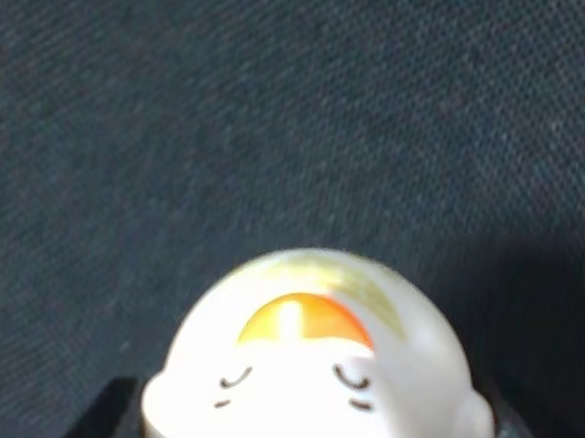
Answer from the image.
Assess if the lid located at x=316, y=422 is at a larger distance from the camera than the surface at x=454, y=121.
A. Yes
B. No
B
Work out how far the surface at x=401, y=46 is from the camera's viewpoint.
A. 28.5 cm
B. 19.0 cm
B
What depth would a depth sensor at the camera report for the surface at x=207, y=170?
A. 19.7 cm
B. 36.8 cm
A
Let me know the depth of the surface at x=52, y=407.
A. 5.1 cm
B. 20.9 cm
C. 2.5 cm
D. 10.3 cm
B
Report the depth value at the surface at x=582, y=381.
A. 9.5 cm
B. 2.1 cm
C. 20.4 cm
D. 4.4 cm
C
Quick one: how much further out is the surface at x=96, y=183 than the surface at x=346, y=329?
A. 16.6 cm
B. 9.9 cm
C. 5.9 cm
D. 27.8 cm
B
